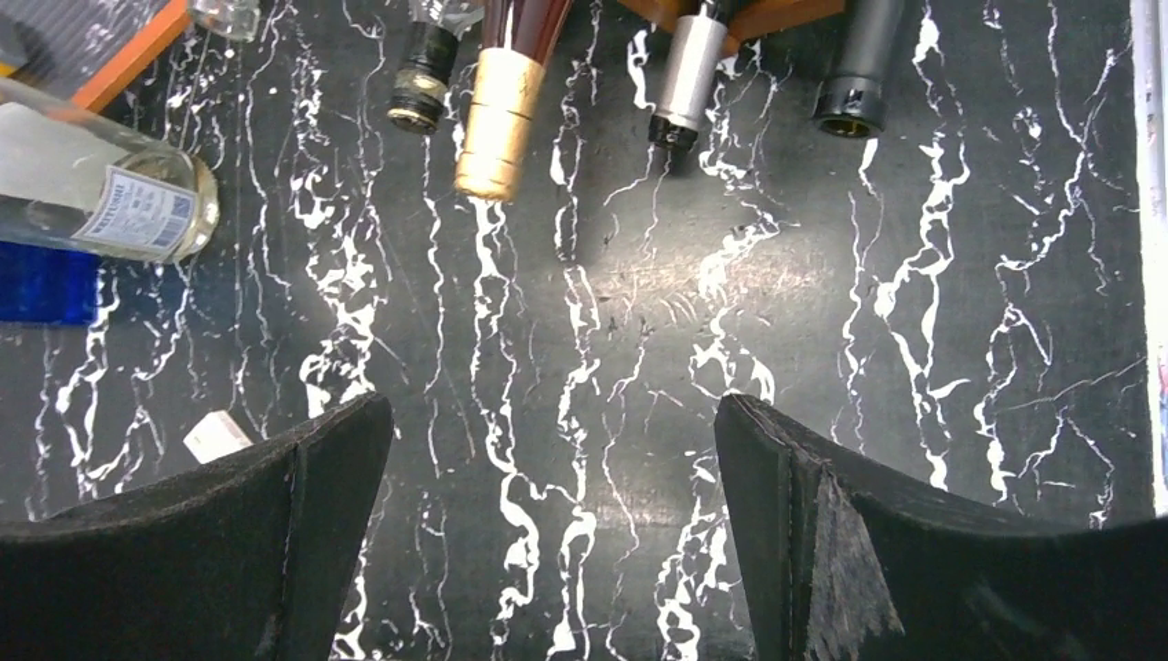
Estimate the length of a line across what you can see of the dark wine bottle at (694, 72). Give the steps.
True size ≈ 2.7 cm
Edges: (667, 63), (713, 78)
Apparent size = √((713 - 667)² + (78 - 63)²) = 48 px
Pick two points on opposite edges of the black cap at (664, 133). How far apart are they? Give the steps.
True size ≈ 2.7 cm
Edges: (648, 127), (693, 145)
Apparent size = √((693 - 648)² + (145 - 127)²) = 48 px
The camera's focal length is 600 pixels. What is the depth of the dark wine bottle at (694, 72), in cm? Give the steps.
Distance from the camera = focal length · true size / apparent size = 600 · 2.7 / 48 = 33.8 cm
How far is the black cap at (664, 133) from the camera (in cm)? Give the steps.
Distance from the camera = focal length · true size / apparent size = 600 · 2.7 / 48 = 33.8 cm
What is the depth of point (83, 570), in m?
0.057
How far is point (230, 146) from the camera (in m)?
0.444
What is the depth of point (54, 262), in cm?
43.6
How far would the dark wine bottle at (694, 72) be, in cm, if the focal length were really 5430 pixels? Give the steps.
Distance from the camera = focal length · true size / apparent size = 5430 · 2.7 / 48 = 305.4 cm
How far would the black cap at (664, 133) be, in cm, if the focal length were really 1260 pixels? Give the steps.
Distance from the camera = focal length · true size / apparent size = 1260 · 2.7 / 48 = 70.9 cm
